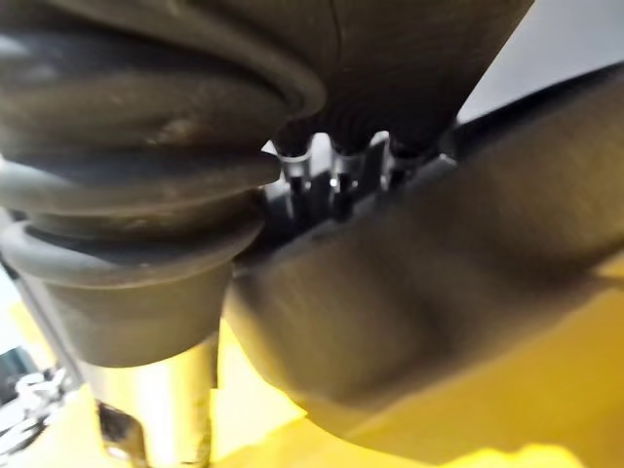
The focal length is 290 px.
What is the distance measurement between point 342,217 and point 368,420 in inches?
2.44

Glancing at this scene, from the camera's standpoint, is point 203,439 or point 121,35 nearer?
point 121,35

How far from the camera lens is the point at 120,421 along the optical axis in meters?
0.073

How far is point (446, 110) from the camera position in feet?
0.263

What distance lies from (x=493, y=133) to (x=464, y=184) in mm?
17

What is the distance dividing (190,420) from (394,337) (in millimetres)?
63

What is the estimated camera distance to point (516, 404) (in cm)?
7.8

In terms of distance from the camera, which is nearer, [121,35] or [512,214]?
[121,35]

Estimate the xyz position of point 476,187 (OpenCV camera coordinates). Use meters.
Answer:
(0.053, -0.018, 0.091)

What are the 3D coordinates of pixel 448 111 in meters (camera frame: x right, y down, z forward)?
(0.039, -0.037, 0.081)

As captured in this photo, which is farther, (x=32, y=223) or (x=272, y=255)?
(x=272, y=255)

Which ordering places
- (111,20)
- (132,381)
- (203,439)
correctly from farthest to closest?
1. (203,439)
2. (132,381)
3. (111,20)

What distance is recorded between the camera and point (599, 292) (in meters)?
0.084

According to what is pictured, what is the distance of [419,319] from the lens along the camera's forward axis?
8.9cm

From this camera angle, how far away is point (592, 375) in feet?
0.244

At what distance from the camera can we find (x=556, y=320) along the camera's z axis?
0.274ft

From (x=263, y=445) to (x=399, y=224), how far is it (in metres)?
0.082

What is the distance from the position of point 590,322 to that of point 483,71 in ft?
0.238

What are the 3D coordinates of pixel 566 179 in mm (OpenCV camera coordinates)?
(78, -20, 88)

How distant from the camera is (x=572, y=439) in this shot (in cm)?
7.0

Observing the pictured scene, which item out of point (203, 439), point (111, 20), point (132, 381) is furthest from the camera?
point (203, 439)

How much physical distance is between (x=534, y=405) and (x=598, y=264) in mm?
45

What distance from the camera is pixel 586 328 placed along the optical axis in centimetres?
8.0
